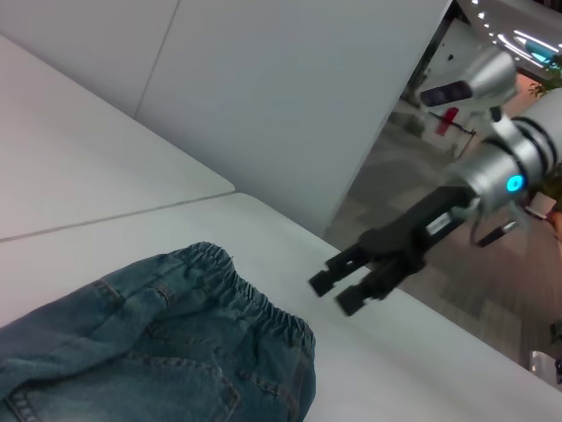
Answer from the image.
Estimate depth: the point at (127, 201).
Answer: 70.0 cm
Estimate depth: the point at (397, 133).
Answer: 643.7 cm
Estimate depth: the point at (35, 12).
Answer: 104.3 cm
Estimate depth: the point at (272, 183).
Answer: 93.3 cm
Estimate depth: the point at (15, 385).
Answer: 34.2 cm
